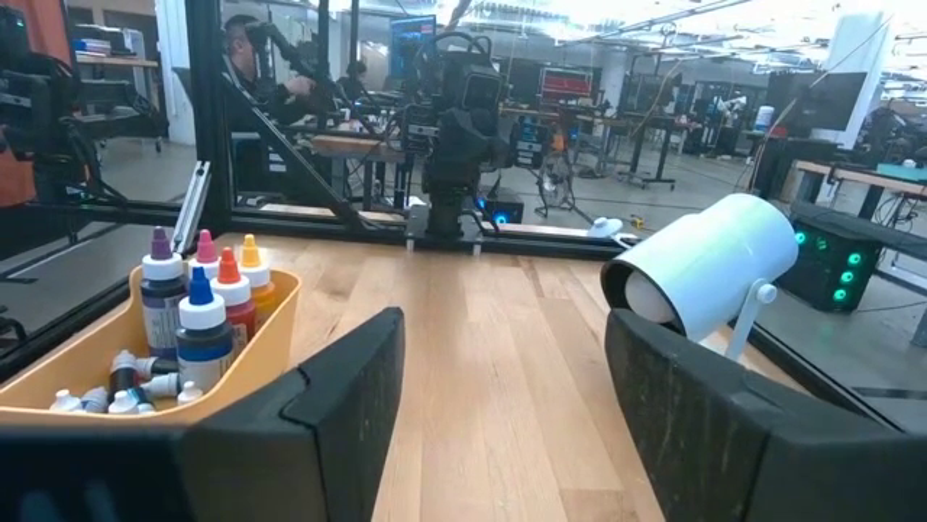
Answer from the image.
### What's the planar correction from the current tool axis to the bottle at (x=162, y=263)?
left by 24 cm, down by 7 cm

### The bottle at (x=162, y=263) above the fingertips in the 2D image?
yes

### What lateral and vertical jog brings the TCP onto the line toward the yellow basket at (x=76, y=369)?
left by 28 cm, down by 13 cm

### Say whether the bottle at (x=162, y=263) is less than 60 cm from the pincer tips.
yes

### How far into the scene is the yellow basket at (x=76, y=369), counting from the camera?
32 cm

